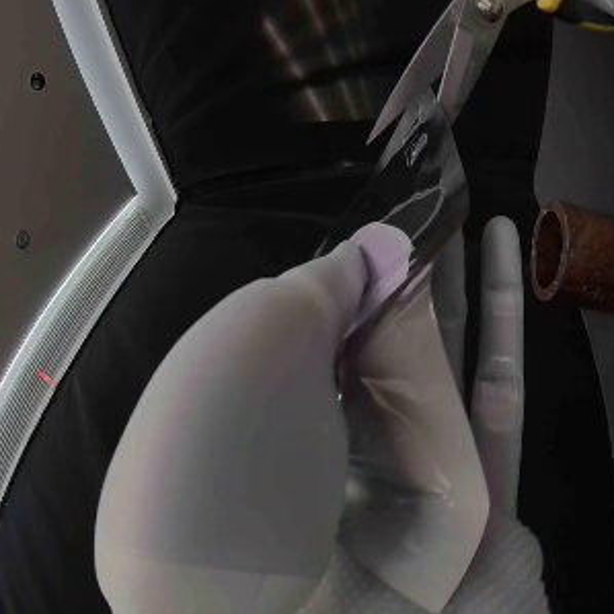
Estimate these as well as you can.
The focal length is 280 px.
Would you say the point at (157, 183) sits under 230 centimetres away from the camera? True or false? true
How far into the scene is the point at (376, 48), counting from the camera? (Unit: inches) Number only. 27.6
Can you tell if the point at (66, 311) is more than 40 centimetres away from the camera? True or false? true
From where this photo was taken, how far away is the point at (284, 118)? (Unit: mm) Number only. 940
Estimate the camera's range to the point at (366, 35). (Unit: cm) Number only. 68.6
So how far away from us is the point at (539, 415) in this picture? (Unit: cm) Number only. 45.2
